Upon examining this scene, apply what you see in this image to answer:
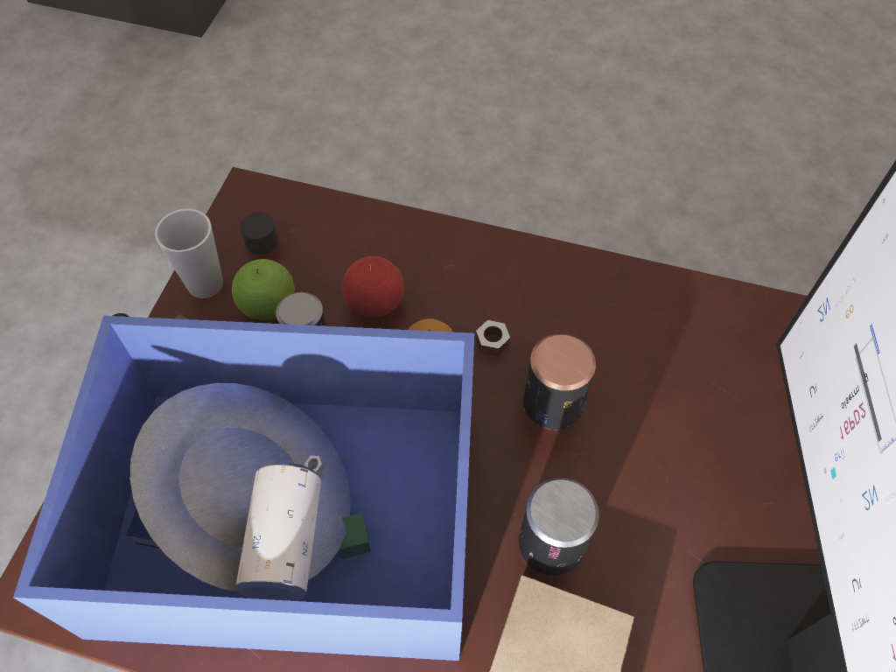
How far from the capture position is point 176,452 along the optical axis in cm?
86.7

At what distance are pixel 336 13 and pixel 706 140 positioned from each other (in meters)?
1.105

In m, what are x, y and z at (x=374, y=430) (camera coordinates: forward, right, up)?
(1.019, -0.090, -0.114)

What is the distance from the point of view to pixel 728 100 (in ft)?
7.352

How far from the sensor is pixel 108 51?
233.1 cm

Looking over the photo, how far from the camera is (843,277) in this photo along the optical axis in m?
0.758

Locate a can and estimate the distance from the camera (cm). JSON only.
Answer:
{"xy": [557, 526], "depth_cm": 84.7}

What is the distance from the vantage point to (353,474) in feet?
3.245

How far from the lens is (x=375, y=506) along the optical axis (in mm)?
969

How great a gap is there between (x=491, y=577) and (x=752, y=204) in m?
1.446

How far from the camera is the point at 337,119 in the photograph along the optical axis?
219.7 centimetres

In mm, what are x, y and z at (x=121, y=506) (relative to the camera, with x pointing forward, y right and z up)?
(951, -370, -193)

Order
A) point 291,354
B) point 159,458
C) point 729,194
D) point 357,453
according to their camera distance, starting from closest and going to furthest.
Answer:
point 159,458, point 291,354, point 357,453, point 729,194

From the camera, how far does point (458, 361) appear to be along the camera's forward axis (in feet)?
3.047

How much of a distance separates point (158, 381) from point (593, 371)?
514 millimetres

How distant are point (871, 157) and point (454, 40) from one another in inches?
45.03

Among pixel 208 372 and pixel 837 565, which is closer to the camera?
pixel 837 565

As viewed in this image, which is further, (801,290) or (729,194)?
(729,194)
